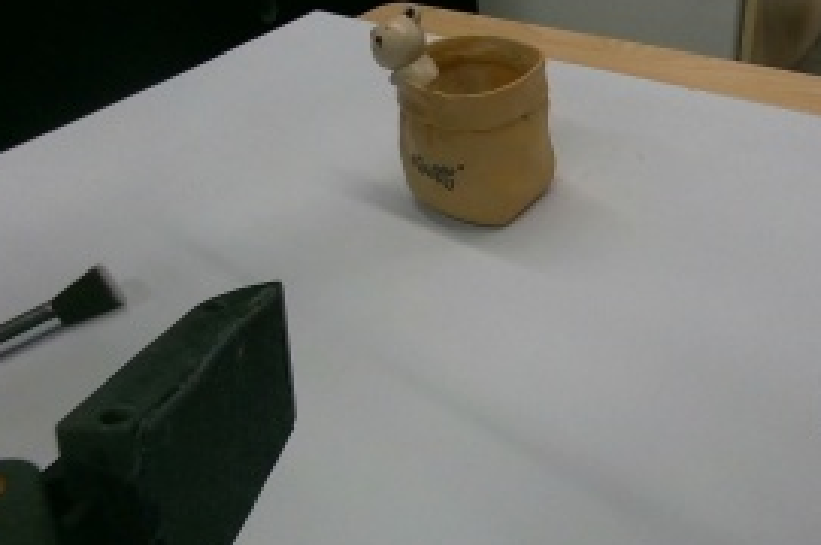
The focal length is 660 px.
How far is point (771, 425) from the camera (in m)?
0.24
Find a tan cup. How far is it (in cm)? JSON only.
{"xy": [477, 158], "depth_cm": 31.9}
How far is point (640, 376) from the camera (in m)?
0.26
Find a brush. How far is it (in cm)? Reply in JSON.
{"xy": [89, 295], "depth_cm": 33.0}
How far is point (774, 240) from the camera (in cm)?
31.4
